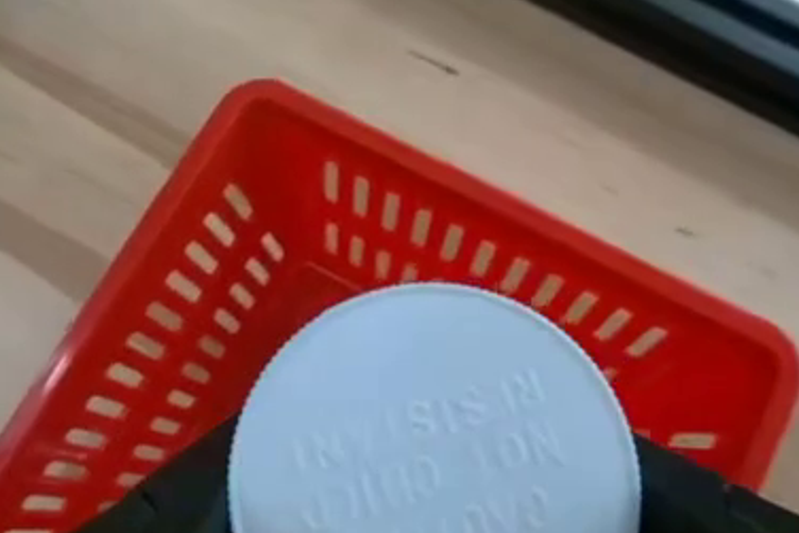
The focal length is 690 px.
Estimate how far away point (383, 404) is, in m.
0.07
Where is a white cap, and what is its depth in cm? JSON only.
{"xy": [436, 487], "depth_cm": 7.3}
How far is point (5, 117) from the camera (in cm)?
19.6
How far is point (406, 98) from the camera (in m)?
0.19
